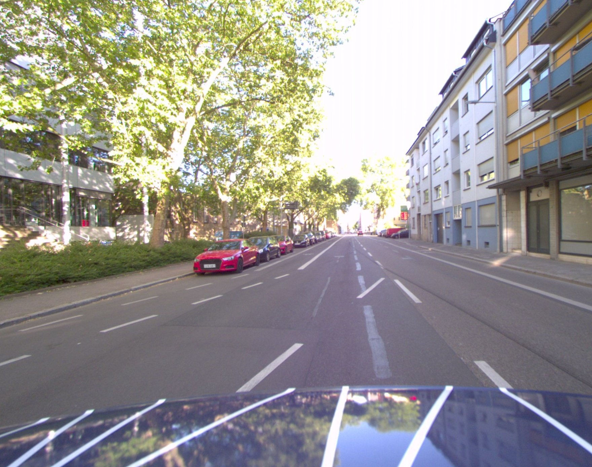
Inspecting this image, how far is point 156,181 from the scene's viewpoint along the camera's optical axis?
14.5 m

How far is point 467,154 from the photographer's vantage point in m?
20.6

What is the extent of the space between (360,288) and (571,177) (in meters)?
9.53

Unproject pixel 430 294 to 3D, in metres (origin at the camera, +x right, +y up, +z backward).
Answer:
(3.48, -1.57, -7.31)

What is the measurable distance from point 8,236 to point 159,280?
10.4m

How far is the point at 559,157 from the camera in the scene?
903cm

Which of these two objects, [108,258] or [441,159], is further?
[441,159]

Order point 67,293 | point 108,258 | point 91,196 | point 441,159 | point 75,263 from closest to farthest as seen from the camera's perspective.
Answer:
point 67,293 → point 75,263 → point 108,258 → point 441,159 → point 91,196

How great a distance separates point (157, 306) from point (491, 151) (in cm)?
1860

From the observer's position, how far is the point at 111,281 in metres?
12.3

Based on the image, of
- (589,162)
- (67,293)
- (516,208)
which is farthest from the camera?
(516,208)

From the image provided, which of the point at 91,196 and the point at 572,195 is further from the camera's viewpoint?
the point at 91,196

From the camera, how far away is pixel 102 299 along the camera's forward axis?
9.47m

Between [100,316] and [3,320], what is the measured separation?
1.77m

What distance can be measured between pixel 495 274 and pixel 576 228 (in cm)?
473

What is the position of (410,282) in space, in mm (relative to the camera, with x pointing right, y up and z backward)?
(3722, -1548, -9279)

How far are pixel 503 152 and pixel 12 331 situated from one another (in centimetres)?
1997

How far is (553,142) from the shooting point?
36.9 feet

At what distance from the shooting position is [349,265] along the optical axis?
14.2 meters

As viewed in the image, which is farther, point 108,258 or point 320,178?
point 320,178

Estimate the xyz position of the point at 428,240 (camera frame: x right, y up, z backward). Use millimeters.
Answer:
(15295, -725, -32714)

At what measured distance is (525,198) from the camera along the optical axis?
43.6 feet

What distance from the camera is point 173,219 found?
148 feet
